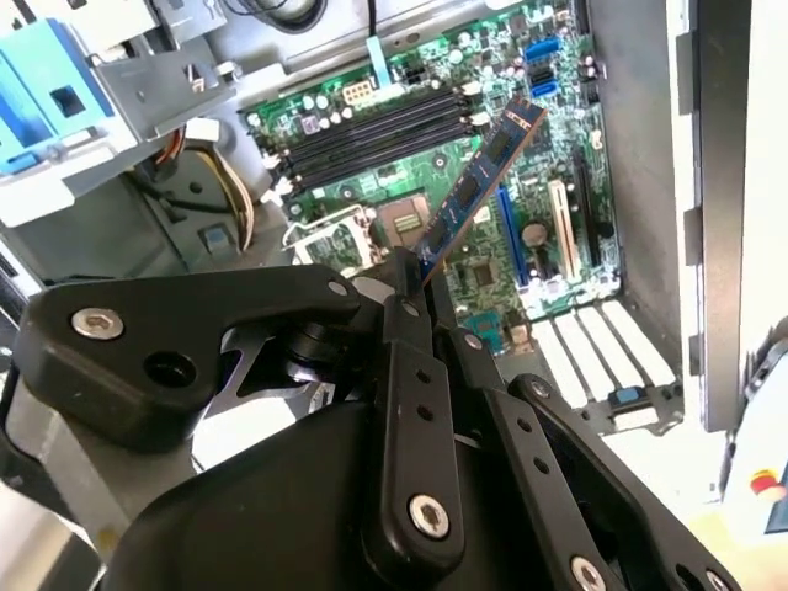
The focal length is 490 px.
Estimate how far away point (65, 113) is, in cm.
20.5
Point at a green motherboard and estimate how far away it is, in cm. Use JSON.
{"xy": [532, 49], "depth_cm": 32.4}
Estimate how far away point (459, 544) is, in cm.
6.2
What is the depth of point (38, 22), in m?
0.19
